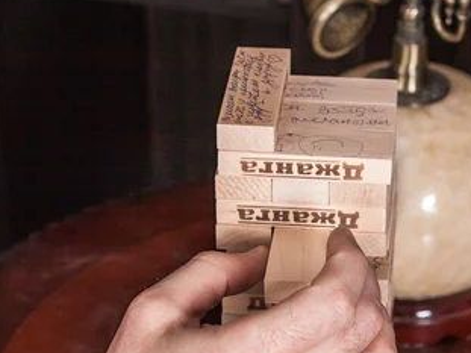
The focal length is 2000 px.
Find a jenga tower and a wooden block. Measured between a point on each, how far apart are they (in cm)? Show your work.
Jenga tower: at (297, 212), depth: about 94.7 cm
Wooden block: at (308, 164), depth: about 93.0 cm
Gap in the image plane: about 2.2 cm
Depth gap = 94.7 - 93.0 = 1.7 cm
Distance = sqrt(gap in the image plane^2 + depth gap^2) = sqrt(2.2^2 + 1.7^2) = 2.8 cm
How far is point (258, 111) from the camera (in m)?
0.940
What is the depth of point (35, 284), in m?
1.219
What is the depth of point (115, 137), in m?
1.678
